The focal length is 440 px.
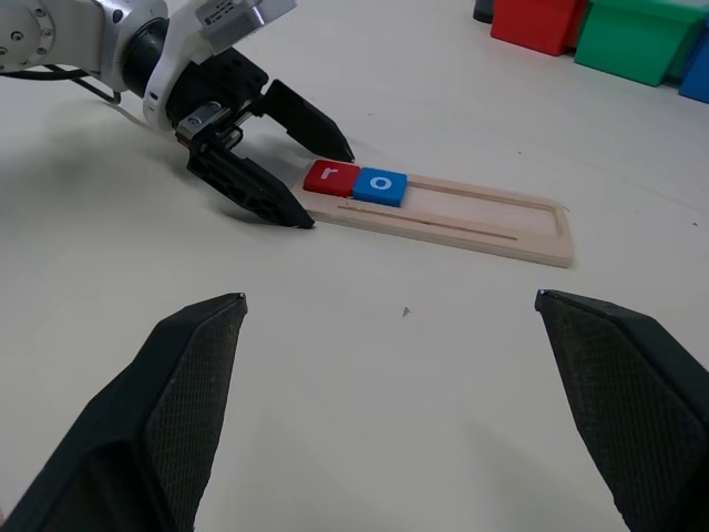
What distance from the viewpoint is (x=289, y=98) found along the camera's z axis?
29.3 cm

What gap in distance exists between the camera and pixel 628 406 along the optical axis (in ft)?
0.231

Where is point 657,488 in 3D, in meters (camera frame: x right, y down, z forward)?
(0.045, 0.033, 0.064)

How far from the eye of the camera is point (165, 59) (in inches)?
9.15

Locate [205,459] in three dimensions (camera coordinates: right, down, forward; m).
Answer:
(-0.025, 0.034, 0.076)

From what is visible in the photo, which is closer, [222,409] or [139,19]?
[222,409]

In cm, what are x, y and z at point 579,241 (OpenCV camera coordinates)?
(14.0, -1.6, 26.4)

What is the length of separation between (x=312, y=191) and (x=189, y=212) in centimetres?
7.4

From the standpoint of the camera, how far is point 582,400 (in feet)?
0.277

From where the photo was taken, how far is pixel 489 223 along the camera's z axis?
0.880 ft

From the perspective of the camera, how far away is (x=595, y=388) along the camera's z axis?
80mm

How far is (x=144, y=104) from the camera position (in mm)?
250

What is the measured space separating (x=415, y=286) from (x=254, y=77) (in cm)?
16.9

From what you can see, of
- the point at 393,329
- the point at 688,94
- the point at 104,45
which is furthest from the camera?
the point at 688,94

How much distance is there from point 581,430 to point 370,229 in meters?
0.183

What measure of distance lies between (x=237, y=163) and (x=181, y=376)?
7.52 inches

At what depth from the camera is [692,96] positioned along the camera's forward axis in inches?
18.12

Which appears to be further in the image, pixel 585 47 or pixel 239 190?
pixel 585 47

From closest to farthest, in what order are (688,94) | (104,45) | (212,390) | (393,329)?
(212,390) → (393,329) → (104,45) → (688,94)

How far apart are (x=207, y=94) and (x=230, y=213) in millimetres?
70

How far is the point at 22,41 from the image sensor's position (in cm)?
22.9

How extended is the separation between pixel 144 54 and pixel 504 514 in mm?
289

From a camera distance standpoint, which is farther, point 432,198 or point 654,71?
point 654,71
